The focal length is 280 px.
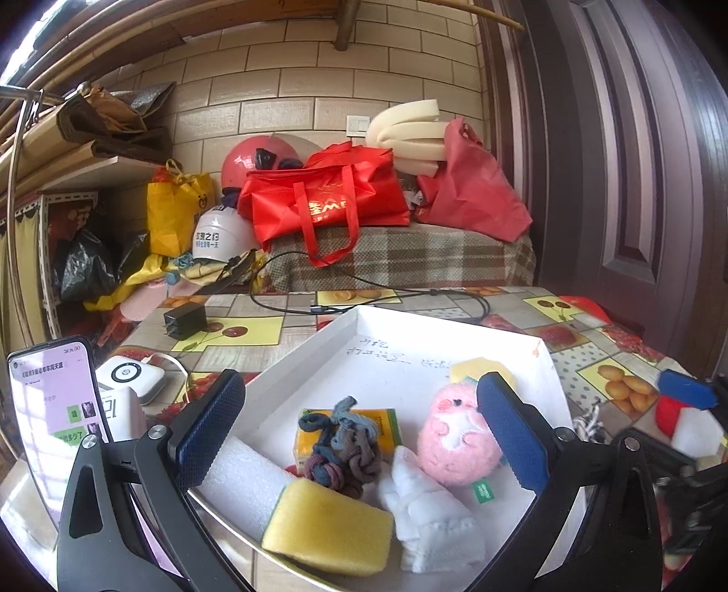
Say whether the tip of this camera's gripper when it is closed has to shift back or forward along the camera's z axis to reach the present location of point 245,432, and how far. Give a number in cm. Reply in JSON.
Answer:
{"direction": "forward", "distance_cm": 6.2}

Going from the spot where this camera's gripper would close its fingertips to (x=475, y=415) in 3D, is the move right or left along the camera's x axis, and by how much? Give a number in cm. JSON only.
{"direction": "right", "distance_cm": 7.3}

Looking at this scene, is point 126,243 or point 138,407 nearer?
point 138,407

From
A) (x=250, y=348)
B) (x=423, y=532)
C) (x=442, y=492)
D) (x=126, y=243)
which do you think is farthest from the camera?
(x=126, y=243)

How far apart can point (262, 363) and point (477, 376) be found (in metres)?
0.239

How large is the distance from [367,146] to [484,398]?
2.492ft

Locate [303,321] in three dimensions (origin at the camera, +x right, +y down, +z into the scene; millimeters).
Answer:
(-88, 37, 432)

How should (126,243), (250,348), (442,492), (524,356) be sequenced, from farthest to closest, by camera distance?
(126,243) → (250,348) → (524,356) → (442,492)

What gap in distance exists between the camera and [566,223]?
2.211 ft

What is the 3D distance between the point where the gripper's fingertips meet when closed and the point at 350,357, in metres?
0.195

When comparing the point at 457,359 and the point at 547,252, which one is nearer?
the point at 457,359

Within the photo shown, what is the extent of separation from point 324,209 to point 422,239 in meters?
0.246

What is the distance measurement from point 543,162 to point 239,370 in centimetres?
90.9

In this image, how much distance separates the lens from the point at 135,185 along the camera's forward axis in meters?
0.716

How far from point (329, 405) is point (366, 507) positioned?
134 millimetres

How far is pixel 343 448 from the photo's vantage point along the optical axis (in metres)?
0.141

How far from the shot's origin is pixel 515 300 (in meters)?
0.524

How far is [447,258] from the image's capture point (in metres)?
0.678

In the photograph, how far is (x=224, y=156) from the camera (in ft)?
2.691

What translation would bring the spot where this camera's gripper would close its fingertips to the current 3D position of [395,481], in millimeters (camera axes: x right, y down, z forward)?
(20, 68, 3)

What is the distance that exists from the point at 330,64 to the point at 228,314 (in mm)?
951

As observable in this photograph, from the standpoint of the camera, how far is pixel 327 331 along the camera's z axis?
0.312 meters

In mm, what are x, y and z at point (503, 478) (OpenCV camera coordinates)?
(106, 132, 154)

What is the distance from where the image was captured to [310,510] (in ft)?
0.328

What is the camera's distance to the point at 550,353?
12.82 inches

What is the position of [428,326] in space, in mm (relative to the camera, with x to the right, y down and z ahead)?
(85, 35, 337)
